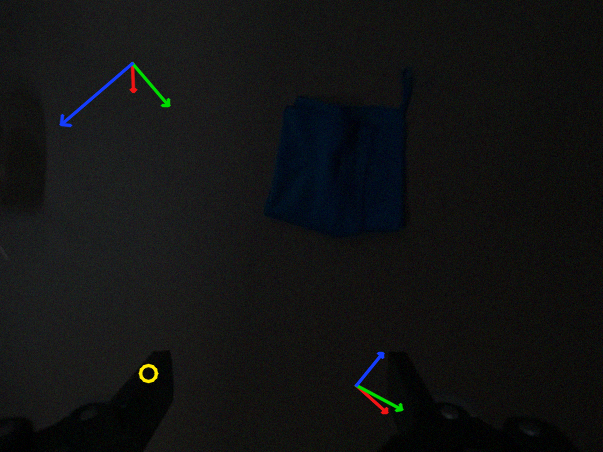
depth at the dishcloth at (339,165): 417mm.
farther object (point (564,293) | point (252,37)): Point (564,293).
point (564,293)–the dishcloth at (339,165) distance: 340mm.
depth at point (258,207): 452mm.
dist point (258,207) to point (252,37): 194mm.
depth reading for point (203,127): 430mm.
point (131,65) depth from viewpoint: 416mm.
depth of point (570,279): 463mm.
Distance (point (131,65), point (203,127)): 105mm.
